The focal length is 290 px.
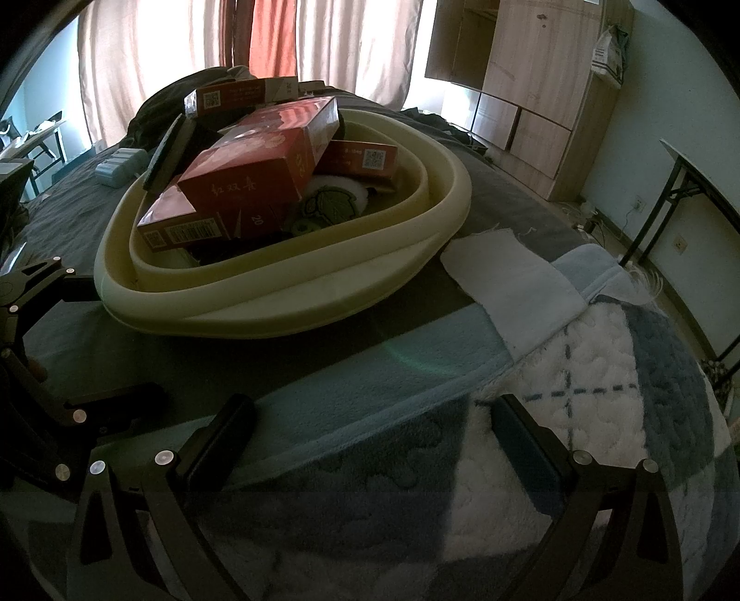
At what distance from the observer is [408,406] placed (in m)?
0.140

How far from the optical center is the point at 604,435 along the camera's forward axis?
0.124 meters

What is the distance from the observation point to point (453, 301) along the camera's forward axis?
7.22 inches

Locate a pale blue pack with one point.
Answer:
(120, 167)

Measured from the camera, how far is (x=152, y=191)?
171mm

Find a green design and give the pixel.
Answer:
(331,204)

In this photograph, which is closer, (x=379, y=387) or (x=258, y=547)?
(x=258, y=547)

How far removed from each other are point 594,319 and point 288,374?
8.40 inches

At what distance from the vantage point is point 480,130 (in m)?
1.576

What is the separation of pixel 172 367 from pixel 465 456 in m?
0.173

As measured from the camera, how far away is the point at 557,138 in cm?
111.9

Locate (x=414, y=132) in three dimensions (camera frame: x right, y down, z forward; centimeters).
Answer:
(3.9, -16.1, 21.6)

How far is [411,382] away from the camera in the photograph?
0.148 metres

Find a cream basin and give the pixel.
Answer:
(287, 296)

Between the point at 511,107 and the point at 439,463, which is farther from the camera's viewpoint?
the point at 511,107

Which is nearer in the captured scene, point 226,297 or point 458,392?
point 226,297

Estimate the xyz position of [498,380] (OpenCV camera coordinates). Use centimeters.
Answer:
(7.0, 3.4, 14.7)

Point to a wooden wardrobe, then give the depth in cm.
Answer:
(532, 93), 109.2 cm

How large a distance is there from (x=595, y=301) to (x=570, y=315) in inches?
1.53

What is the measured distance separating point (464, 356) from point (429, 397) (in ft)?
0.108

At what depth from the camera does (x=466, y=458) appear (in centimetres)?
12.3
